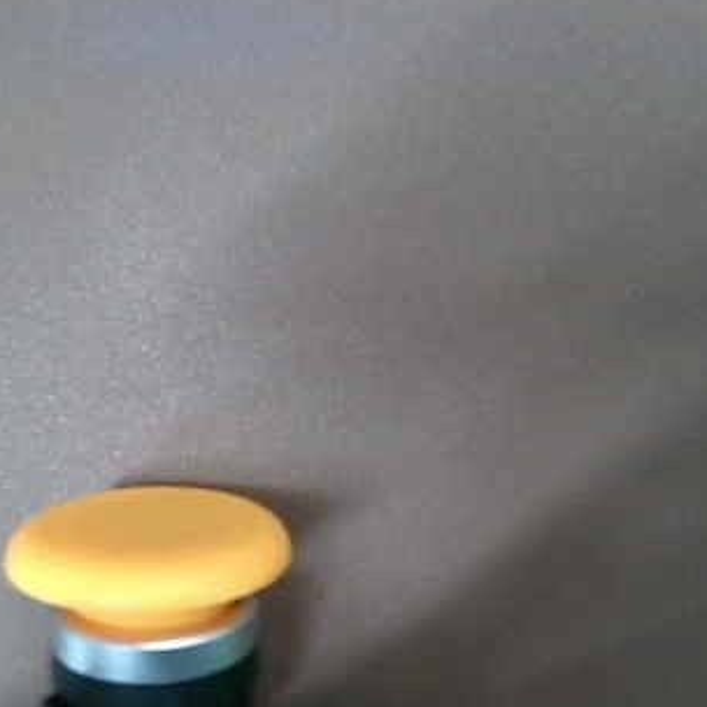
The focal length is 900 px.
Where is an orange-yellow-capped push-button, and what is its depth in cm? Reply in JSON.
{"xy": [138, 561], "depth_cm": 12.4}
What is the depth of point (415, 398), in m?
0.141
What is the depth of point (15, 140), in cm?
14.4
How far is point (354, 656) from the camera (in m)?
0.149
